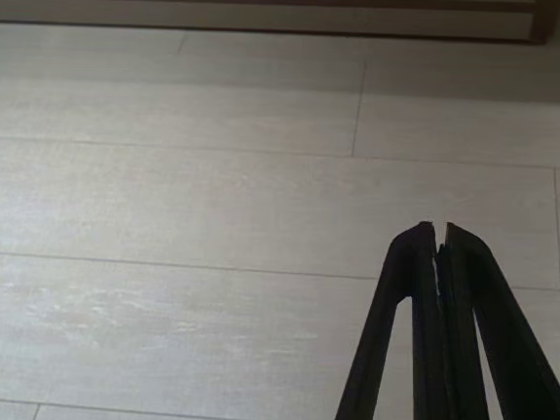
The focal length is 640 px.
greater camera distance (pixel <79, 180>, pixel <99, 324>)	pixel <79, 180>
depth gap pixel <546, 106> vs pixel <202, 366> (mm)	146
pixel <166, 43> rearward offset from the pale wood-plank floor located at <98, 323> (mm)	281
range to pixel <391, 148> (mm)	918
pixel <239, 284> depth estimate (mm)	829
